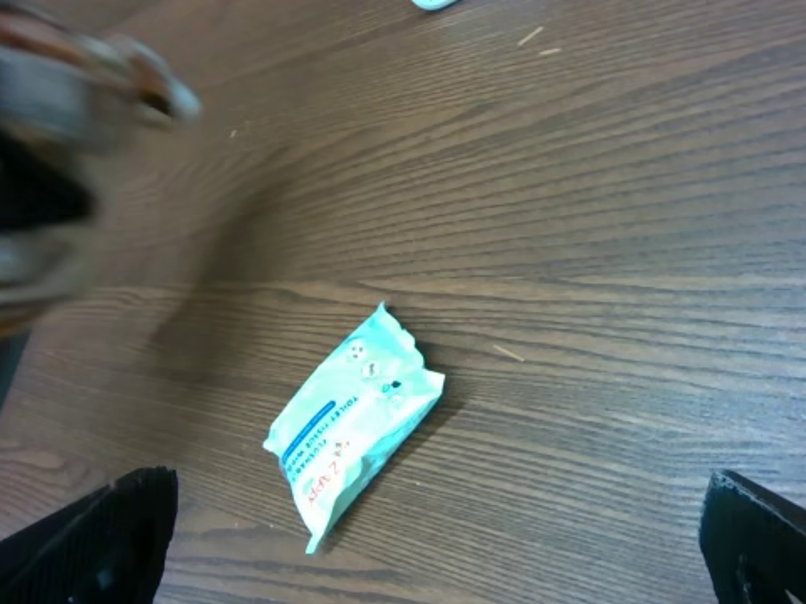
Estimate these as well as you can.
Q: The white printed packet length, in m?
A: 0.108 m
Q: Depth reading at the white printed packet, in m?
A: 0.299 m
